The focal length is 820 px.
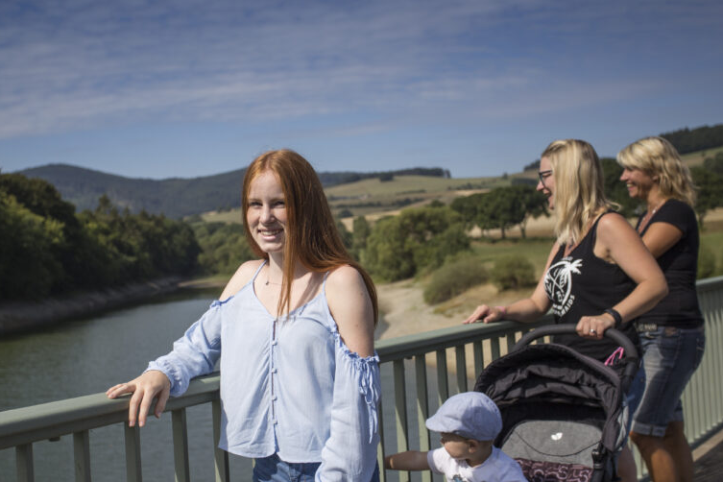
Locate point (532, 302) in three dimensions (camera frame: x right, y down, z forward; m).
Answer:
(0.72, 0.26, 3.53)

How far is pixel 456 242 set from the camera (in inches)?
2927

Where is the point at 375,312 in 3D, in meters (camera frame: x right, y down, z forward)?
(0.03, 0.18, 2.02)

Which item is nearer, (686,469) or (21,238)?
(686,469)

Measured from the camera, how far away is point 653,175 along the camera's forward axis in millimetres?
3618

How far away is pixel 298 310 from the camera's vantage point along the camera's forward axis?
2.00m

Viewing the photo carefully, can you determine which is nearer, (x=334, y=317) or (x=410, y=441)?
(x=334, y=317)

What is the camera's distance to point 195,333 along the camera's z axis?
2289 millimetres

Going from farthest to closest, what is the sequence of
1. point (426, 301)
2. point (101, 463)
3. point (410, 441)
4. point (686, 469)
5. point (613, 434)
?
point (426, 301) > point (101, 463) > point (686, 469) > point (410, 441) > point (613, 434)

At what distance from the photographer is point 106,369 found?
3341 cm

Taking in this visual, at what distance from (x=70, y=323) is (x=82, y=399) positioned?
60.1 metres

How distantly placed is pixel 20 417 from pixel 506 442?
158 cm

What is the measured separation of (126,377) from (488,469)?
29727mm

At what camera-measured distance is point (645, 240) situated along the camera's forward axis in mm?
3556

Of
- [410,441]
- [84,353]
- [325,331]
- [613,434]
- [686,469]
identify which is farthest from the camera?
[84,353]

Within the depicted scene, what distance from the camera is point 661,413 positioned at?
3.60 m

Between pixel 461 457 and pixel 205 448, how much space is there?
611 inches

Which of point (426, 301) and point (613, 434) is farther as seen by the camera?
point (426, 301)

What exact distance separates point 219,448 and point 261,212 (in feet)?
2.29

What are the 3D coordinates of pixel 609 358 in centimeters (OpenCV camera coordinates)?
(85, 41, 289)

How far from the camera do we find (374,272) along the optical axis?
7849 centimetres

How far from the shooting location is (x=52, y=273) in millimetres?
64213

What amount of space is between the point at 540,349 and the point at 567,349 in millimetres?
93
